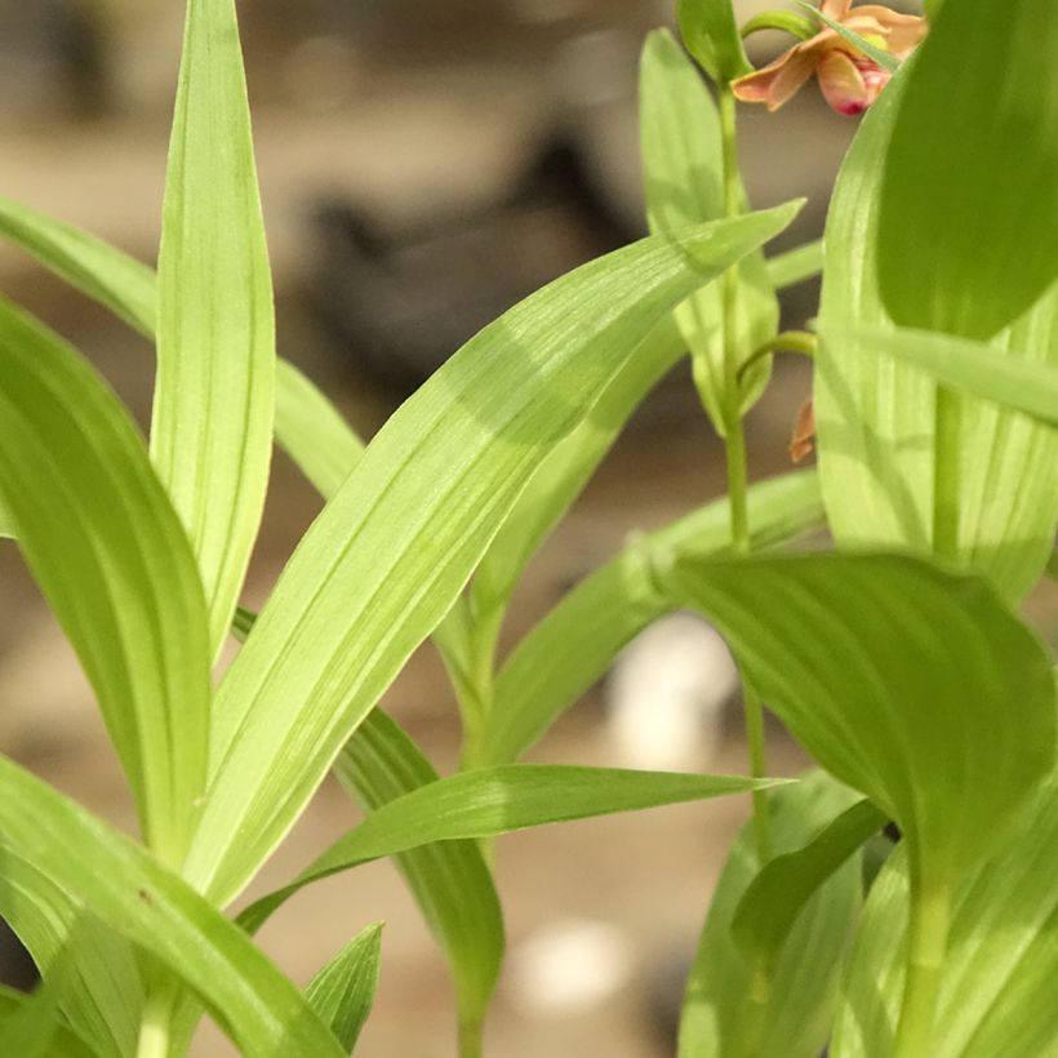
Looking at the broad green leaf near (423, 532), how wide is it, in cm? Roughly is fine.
Approximately 3 centimetres

